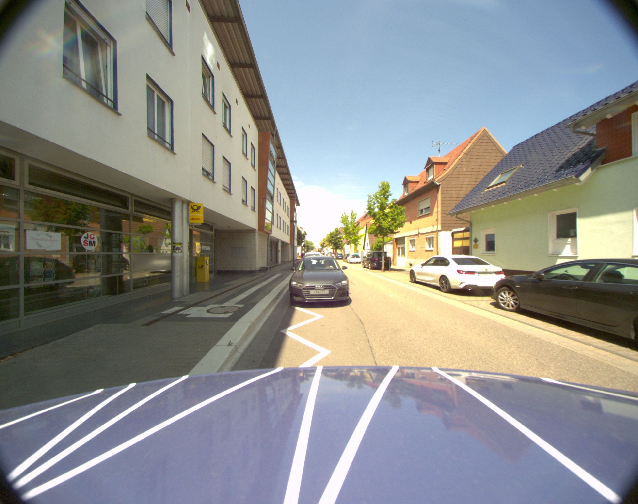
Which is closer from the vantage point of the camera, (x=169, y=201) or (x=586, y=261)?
(x=169, y=201)

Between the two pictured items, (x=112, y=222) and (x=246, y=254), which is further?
(x=246, y=254)

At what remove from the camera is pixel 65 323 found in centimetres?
459

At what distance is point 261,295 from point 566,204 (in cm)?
1205

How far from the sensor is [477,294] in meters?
8.75

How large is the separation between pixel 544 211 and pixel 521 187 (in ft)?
4.38

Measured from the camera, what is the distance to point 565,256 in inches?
345

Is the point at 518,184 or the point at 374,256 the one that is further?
the point at 374,256

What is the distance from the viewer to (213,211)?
29.0 ft

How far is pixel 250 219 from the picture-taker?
13.8 metres

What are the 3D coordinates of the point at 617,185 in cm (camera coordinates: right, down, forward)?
(949, -220, 715)

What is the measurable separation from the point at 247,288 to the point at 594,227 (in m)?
13.1

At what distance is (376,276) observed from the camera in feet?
51.1

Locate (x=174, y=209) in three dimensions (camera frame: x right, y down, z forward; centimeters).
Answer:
(-438, -134, 673)

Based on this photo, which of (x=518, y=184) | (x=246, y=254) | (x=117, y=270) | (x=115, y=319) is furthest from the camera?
(x=246, y=254)

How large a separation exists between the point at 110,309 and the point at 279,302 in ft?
14.4

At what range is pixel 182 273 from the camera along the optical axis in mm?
6968

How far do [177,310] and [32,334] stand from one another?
2359 millimetres

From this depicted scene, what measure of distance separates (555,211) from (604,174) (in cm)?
177

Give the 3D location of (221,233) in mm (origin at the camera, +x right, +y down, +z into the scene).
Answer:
(-6709, -1408, 15228)

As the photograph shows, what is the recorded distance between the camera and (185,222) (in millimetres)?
7271

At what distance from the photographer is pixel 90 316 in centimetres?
512

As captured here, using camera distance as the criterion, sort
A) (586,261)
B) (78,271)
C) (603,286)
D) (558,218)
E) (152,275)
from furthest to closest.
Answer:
(558,218) > (586,261) > (152,275) > (78,271) > (603,286)
